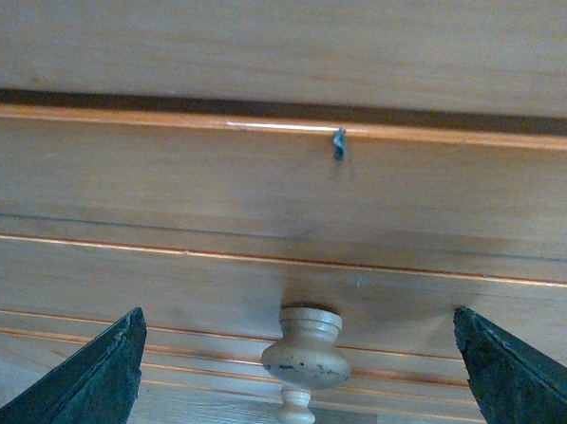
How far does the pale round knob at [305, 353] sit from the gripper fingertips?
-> 10 mm
